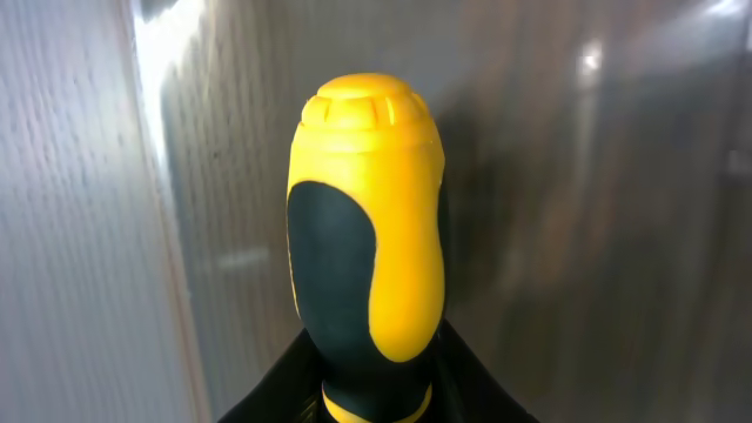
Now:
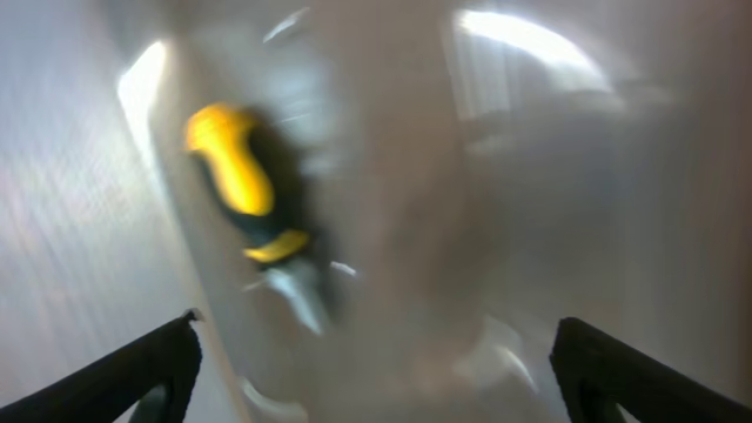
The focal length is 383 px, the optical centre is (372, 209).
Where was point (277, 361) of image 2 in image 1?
out of view
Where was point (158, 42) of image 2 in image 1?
out of view
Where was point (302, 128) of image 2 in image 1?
hidden
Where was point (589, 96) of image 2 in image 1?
out of view
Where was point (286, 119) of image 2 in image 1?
hidden
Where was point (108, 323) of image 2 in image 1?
[32, 370]
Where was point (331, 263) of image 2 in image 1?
hidden
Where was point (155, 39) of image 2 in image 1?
out of view
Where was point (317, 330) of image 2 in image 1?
out of view
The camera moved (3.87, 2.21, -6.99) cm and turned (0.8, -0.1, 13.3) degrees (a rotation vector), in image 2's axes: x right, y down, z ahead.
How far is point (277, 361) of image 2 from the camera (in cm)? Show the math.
Match in image 1: out of view, so can't triangulate
Depth by eye ≈ 20.6 cm
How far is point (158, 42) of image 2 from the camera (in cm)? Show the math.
Match in image 1: out of view, so can't triangulate
Depth by eye ≈ 16.7 cm
